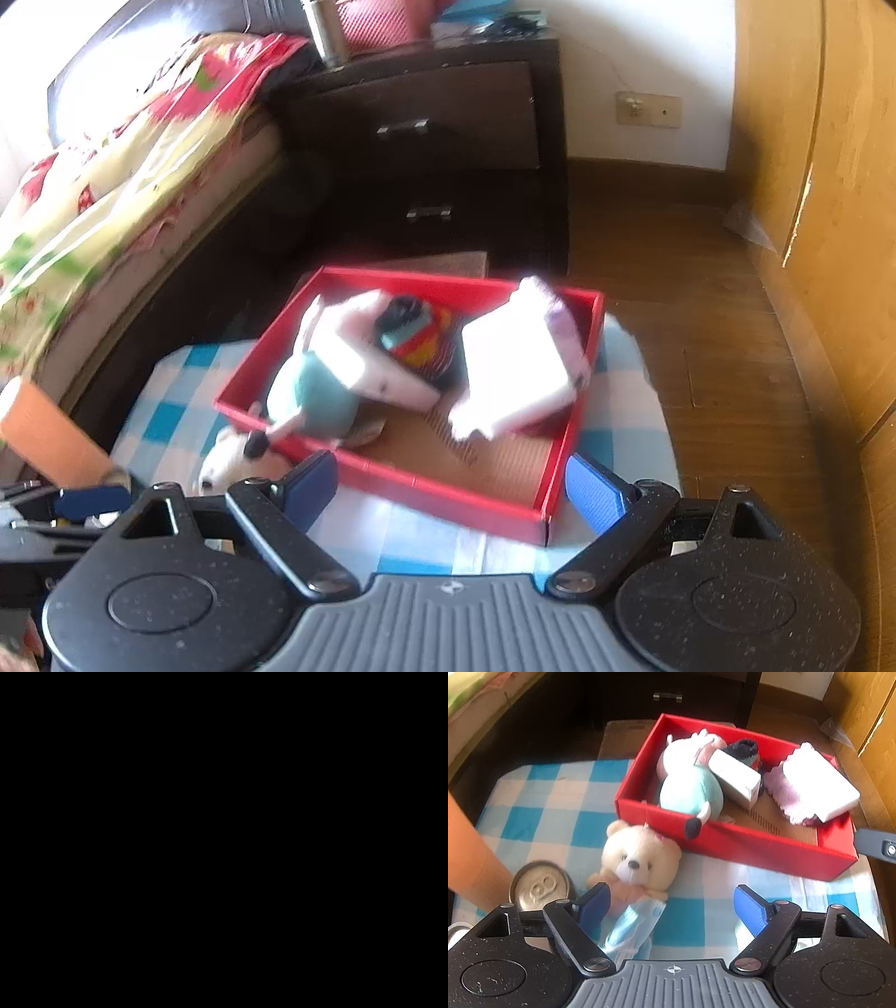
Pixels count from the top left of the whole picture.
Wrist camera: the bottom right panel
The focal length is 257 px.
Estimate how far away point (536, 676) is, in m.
0.444
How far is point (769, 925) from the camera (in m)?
0.079
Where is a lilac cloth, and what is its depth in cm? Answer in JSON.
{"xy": [784, 790], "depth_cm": 32.4}
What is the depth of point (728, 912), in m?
0.269
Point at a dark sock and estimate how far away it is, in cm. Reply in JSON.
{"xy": [746, 750], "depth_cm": 30.7}
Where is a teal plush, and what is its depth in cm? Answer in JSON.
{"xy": [695, 790], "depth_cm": 26.5}
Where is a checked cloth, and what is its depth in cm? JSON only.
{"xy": [538, 818], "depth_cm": 31.8}
